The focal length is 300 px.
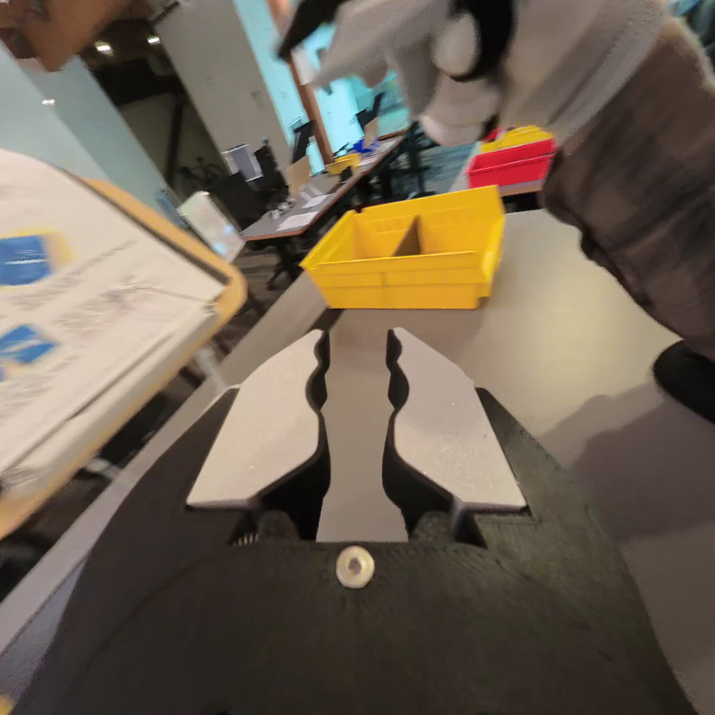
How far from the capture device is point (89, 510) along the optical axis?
0.413 m

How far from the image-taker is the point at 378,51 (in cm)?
12.9

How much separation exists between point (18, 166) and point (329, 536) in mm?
506

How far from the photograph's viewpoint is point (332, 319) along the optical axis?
1.816 feet

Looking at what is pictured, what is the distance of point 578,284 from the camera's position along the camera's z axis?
42.8 centimetres

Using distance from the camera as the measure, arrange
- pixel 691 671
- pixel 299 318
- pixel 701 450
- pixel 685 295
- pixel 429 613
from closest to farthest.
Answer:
pixel 429 613, pixel 691 671, pixel 685 295, pixel 701 450, pixel 299 318

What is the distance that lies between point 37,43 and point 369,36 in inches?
314.44

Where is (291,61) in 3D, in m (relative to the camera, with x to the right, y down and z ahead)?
(-0.742, -3.277, 3.346)

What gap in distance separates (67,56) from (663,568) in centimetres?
786.3

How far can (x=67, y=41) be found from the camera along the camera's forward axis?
437.3cm

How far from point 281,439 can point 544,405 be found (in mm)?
328

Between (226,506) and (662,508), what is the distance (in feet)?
1.066

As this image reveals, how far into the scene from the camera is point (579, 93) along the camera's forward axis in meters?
0.188

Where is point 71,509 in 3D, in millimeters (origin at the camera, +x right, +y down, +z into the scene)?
(-1848, 984, 1935)

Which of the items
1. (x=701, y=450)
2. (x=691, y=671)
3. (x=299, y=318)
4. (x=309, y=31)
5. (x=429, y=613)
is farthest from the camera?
(x=299, y=318)

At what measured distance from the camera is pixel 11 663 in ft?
0.988

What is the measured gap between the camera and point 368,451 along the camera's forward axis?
1.126ft

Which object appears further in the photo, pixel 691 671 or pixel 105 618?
pixel 691 671

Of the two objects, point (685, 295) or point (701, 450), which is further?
point (701, 450)

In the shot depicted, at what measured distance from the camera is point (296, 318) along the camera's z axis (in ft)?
1.954

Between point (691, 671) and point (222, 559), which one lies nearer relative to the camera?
point (222, 559)

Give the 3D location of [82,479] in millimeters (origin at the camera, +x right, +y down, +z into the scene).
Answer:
(-1238, 547, 1348)

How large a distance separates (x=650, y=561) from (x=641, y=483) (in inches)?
2.29
